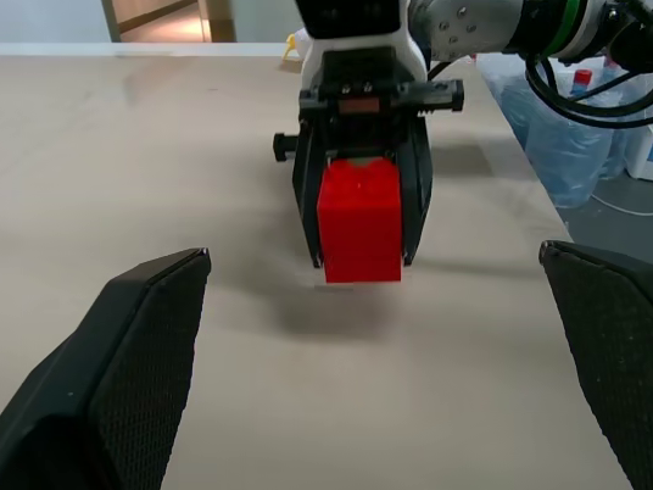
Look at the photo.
Work out how far pixel (x=486, y=138) is from the camera's viewpoint.
381 mm
How much distance separates the camera from pixel (x=311, y=383)?
185 mm
Depth estimate for pixel (x=428, y=4), please.
283 mm
How far do you reckon pixel (x=255, y=316) is from pixel (x=428, y=4)?
210 mm
Looking at this photo, what's the depth of pixel (x=255, y=316)?
216 mm
what is distance of pixel (x=7, y=149) to the camera
391 mm
